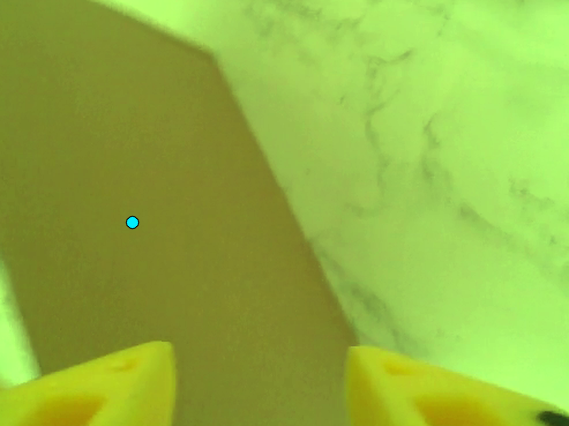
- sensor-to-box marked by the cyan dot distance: 0.178 metres
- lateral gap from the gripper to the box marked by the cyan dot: 0.051 metres left
